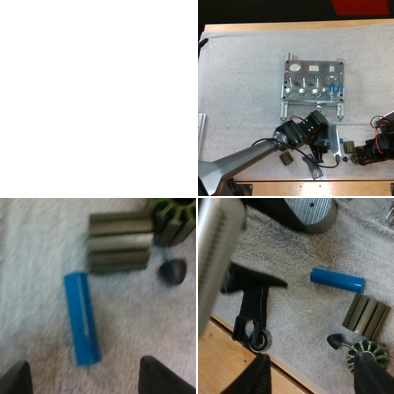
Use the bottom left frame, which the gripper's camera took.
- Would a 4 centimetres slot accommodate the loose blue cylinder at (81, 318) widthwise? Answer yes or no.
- yes
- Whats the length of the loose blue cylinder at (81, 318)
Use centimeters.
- The physical length of the loose blue cylinder at (81, 318) comes to roughly 6.6 centimetres.
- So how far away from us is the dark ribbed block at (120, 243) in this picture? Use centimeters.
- Seen from the camera, the dark ribbed block at (120, 243) lies at a depth of 16.0 centimetres.
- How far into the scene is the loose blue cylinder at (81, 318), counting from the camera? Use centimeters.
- From the viewpoint of this photo, the loose blue cylinder at (81, 318) is 17.3 centimetres away.
